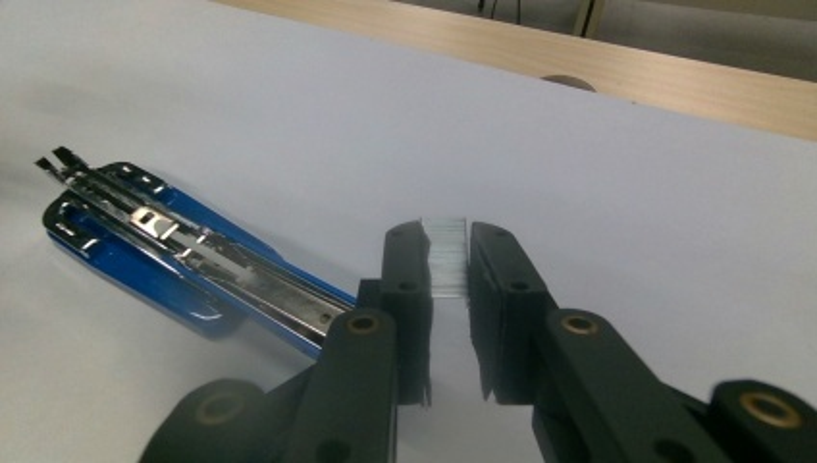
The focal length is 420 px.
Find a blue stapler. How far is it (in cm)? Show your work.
Pixel: (131, 226)
Edges: (153, 302), (210, 210)
Apparent size = √((210 − 153)² + (302 − 210)²) = 108 px
True size ≈ 5.2 cm
Depth = focal length × true size / apparent size = 420 × 5.2 / 108 = 20.2 cm
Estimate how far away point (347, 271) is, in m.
0.205
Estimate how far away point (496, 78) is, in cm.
29.2
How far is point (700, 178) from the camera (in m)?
0.228
